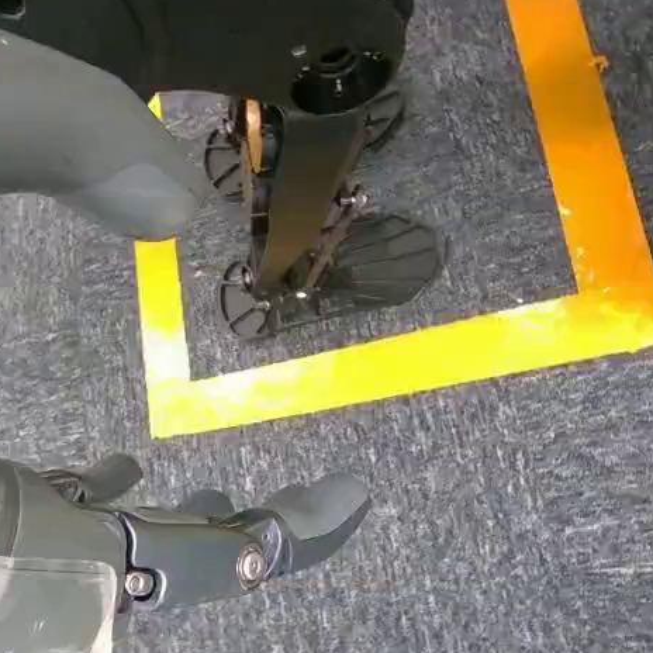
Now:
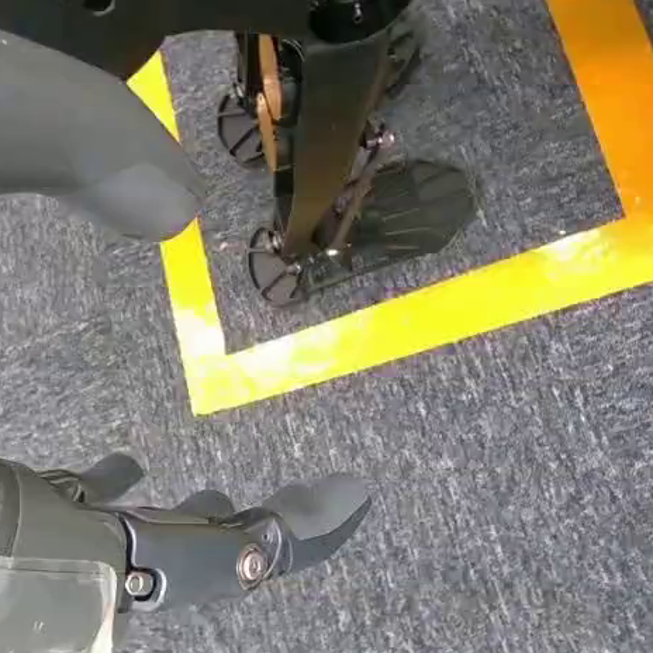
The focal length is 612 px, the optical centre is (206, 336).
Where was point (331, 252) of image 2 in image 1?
[300, 294]
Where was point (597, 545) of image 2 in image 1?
[523, 604]
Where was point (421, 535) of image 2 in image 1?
[359, 578]
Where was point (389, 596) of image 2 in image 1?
[322, 635]
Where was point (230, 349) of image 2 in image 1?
[194, 376]
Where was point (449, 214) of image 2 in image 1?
[416, 270]
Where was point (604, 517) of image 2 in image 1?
[532, 578]
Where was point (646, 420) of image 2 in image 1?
[580, 488]
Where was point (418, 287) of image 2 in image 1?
[380, 337]
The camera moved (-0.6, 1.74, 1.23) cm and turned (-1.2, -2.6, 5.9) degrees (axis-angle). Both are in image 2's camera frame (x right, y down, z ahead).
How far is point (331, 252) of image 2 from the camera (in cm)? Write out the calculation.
Same point in image 1: (300, 294)
Lens distortion: small
Without the rotation = (300, 294) rotated by (1.2, 2.6, -5.9) degrees = (323, 270)
Shift in y = 270 − 252 = 18 px
Pixels from centre = 270 − 336 = -66 px
Depth = (focal length × move down − pixels from centre × move ahead) ÷ shift = (612 × 1.74 − (-66) × 1.23) ÷ 18 = (1064.88 − (-81.18)) ÷ 18 = 1146.06 ÷ 18 = 63.7 cm
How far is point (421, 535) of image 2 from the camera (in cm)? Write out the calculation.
Same point in image 1: (359, 578)
Lens distortion: small
Without the rotation = (359, 578) rotated by (1.2, 2.6, -5.9) degrees = (411, 548)
Shift in y = 548 − 535 = 13 px
Pixels from centre = 548 − 336 = 212 px
Depth = (focal length × move down − pixels from centre × move ahead) ÷ shift = (612 × 1.74 − 212 × 1.23) ÷ 13 = (1064.88 − 260.76) ÷ 13 = 804.12 ÷ 13 = 61.9 cm
